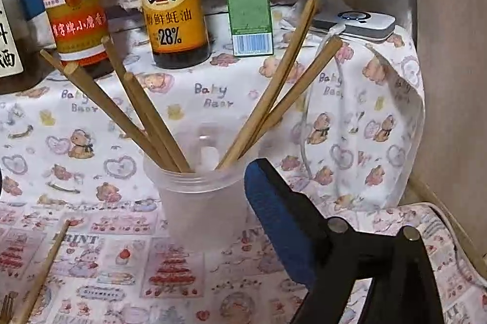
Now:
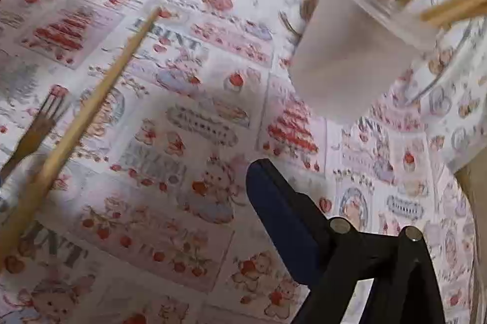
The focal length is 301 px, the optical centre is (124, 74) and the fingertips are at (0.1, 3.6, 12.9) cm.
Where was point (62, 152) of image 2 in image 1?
out of view
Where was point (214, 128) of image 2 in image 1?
[109, 293]
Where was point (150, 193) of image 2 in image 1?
out of view
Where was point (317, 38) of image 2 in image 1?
[168, 207]
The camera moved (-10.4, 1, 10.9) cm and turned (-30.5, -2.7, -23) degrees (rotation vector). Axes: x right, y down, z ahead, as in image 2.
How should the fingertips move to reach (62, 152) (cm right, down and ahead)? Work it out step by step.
In image 1: out of view, so can't triangulate
Depth ~ 15.1 cm
Right of the camera ~ -3.2 cm
Down from the camera ~ 4.1 cm
Offset = (right, down, depth) - fingertips = (-3.2, 4.1, 15.1) - (0.1, 3.6, 12.9) = (-3.3, 0.5, 2.2) cm
Is that point where the fingertips would close? no
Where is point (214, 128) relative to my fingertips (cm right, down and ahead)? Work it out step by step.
In image 1: (109, 293)
Lens distortion: too large to triangulate
Depth ~ 17.1 cm
Right of the camera ~ 5.4 cm
Down from the camera ~ 3.2 cm
Offset = (right, down, depth) - fingertips = (5.4, 3.2, 17.1) - (0.1, 3.6, 12.9) = (5.3, -0.4, 4.2) cm
Is that point where the fingertips would close? no
